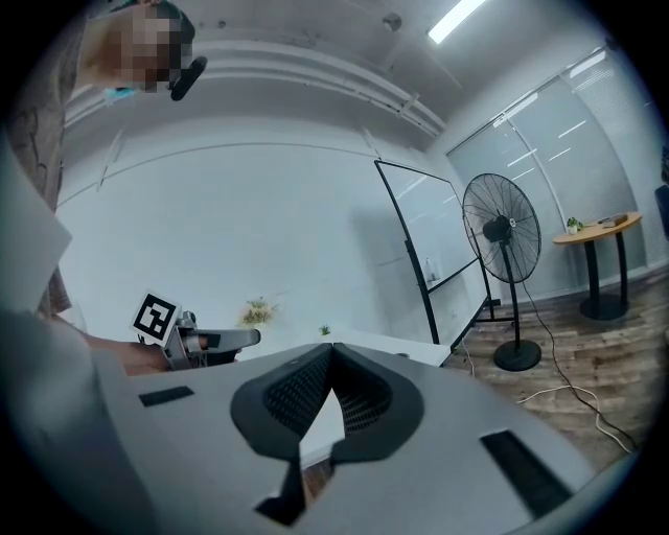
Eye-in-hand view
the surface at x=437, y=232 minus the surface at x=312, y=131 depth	-200 millimetres
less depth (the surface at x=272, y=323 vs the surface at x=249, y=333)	the surface at x=249, y=333
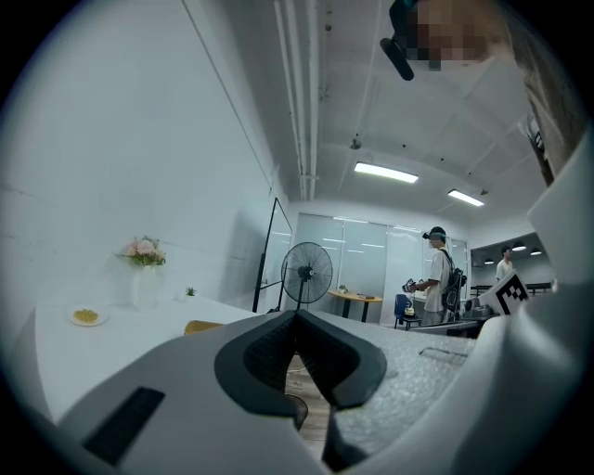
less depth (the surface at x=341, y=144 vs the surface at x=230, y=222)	the surface at x=230, y=222
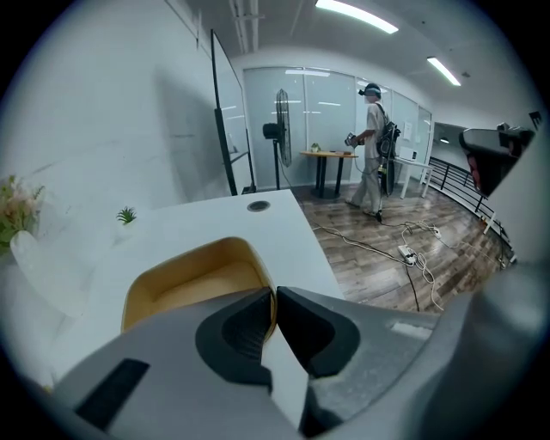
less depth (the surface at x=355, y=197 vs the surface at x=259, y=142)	the surface at x=355, y=197
